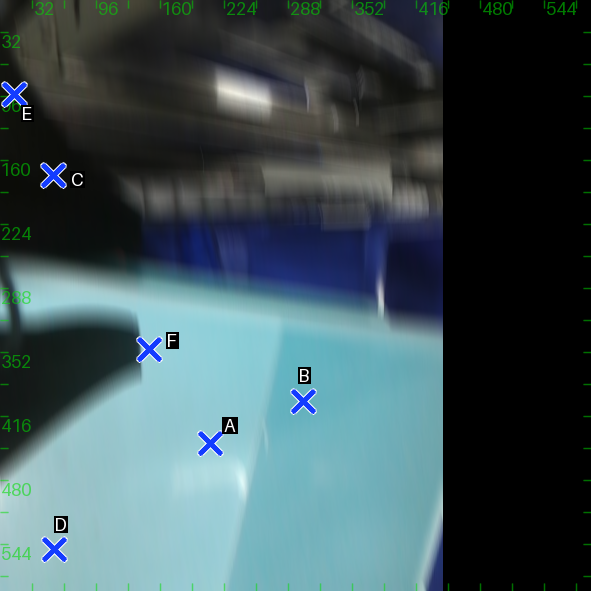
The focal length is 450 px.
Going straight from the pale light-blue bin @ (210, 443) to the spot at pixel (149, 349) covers 6 centimetres.
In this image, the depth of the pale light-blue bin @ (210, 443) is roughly 24 centimetres.
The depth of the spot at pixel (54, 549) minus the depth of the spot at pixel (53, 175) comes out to 13 centimetres.
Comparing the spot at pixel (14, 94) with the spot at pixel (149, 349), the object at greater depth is the spot at pixel (149, 349).
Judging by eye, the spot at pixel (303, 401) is 24 centimetres from the camera.
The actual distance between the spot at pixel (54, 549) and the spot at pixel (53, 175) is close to 20 centimetres.
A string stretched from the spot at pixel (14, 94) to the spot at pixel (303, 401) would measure 21 centimetres.
